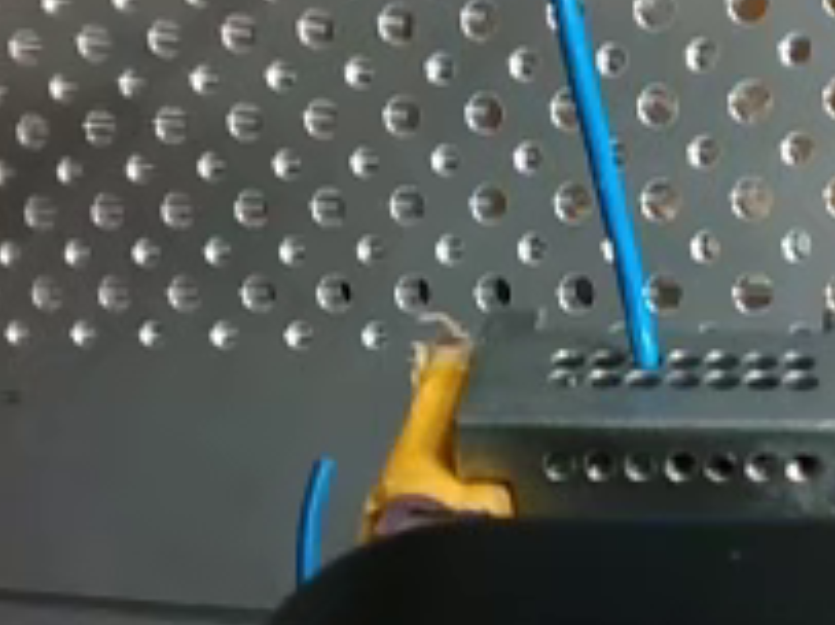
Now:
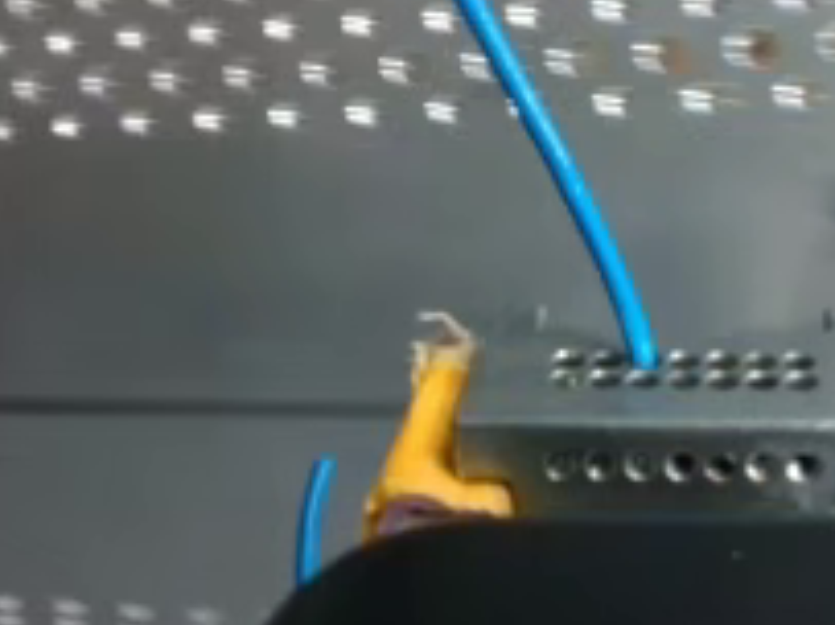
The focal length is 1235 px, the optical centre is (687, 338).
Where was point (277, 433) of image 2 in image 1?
out of view
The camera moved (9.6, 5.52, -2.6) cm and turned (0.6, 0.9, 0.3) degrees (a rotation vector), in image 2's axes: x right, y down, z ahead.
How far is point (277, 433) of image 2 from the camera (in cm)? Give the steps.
In image 1: out of view, so can't triangulate
Depth ≈ 30.7 cm
